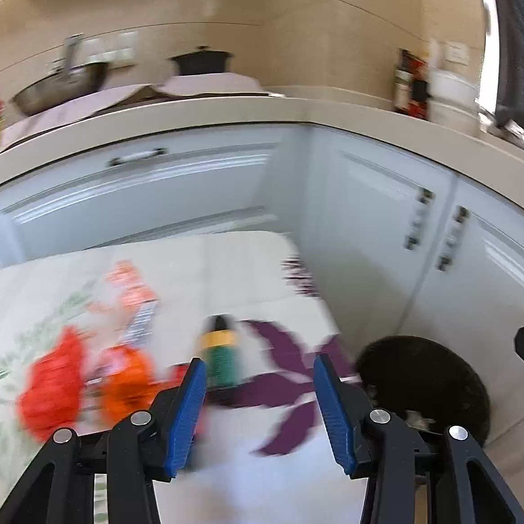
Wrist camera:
Q: If the gripper is at the image centre, which way, left or right, must it move in the image to reach the pale printed packet @ (134, 300)?
A: Left
Q: If I'm facing the camera, should I look to my left or right of the pale printed packet @ (134, 300) to find the small green bottle @ (220, 354)?
A: Left
